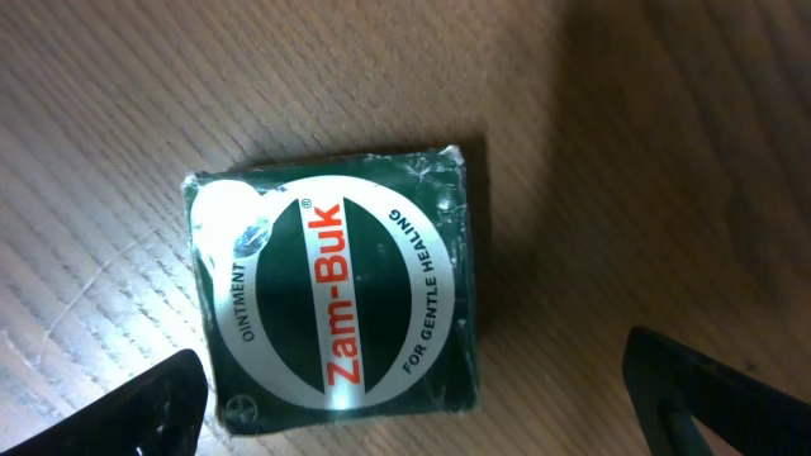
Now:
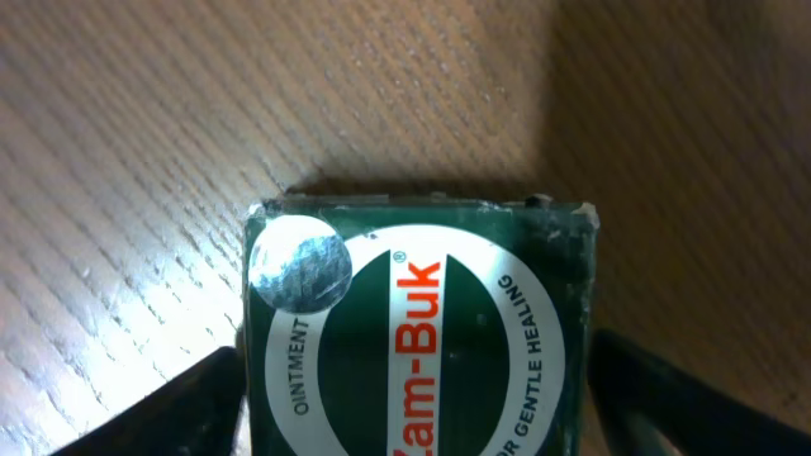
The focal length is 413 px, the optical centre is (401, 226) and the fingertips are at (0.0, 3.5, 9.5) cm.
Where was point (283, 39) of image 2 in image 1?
[198, 31]
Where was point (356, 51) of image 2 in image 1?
[259, 39]
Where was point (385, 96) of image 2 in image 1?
[285, 77]
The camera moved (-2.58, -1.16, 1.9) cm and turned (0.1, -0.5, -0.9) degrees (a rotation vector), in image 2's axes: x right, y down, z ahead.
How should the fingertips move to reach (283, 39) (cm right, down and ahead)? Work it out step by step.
Match in image 1: (198, 31)
Lens distortion: small
Without the rotation = (198, 31) rotated by (-0.1, 0.5, 0.9) degrees = (206, 30)
Disparity in x = 206 - 283 = -77 px
Pixels from centre = 206 - 401 = -195 px
Depth = (focal length × move right - pixels from centre × move ahead) / disparity = (413 × (-2.58) - (-195) × 1.9) / (-77) = (-1065.54 - (-370.5)) / (-77) = -695.04 / (-77) = 9.0 cm
Right of the camera = (x - centre x) × depth / focal length = (283 - 401) × 9.0 / 413 = -2.6 cm
Down from the camera = (y - centre y) × depth / focal length = (39 - 226) × 9.0 / 413 = -4.1 cm
Offset = (right, down, depth) - fingertips = (-2.6, -4.1, 9.0) - (0.0, 3.5, 9.5) = (-2.6, -7.6, -0.5) cm
Between the fingers? no
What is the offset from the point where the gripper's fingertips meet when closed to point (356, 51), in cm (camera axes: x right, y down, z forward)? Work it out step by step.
Match in image 1: (259, 39)
Lens distortion: small
Without the rotation = (259, 39) rotated by (-0.1, 0.5, 0.9) degrees = (266, 38)
Disparity in x = 266 - 356 = -90 px
Pixels from centre = 266 - 401 = -135 px
Depth = (focal length × move right - pixels from centre × move ahead) / disparity = (413 × (-2.58) - (-135) × 1.9) / (-90) = (-1065.54 - (-256.5)) / (-90) = -809.04 / (-90) = 9.0 cm
Right of the camera = (x - centre x) × depth / focal length = (356 - 401) × 9.0 / 413 = -1.0 cm
Down from the camera = (y - centre y) × depth / focal length = (51 - 226) × 9.0 / 413 = -3.8 cm
Offset = (right, down, depth) - fingertips = (-1.0, -3.8, 9.0) - (0.0, 3.5, 9.5) = (-1.0, -7.3, -0.5) cm
Between the fingers? no
